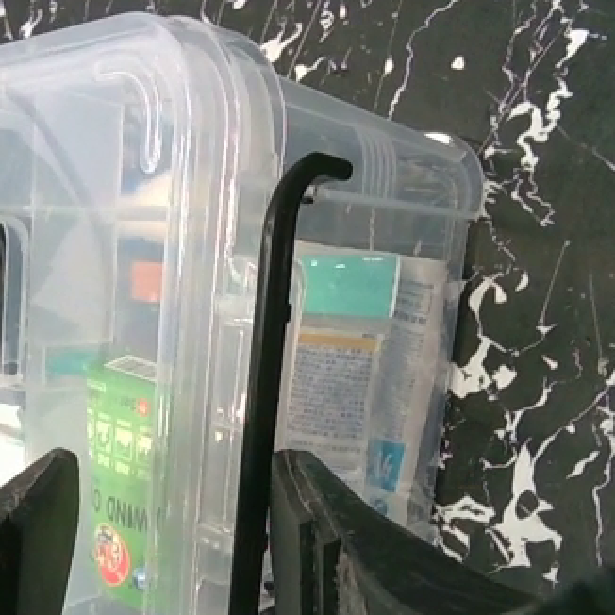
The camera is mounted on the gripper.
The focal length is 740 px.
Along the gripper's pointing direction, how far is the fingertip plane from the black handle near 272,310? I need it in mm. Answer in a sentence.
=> Counting only the direction the gripper points, the black handle near 272,310 is ahead of the jaw tips by 24 millimetres.
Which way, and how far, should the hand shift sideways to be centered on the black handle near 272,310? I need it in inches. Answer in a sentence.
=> I need to move sideways to line up with the black handle near 272,310, and the move is 0.8 inches right.
